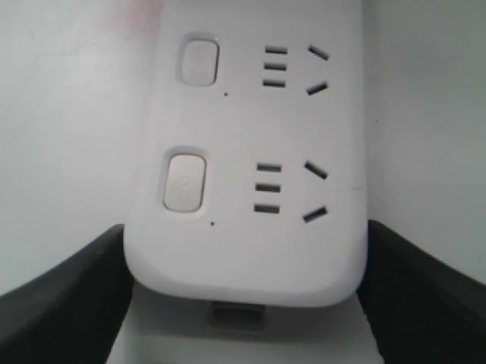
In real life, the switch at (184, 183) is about 16 millimeters long.
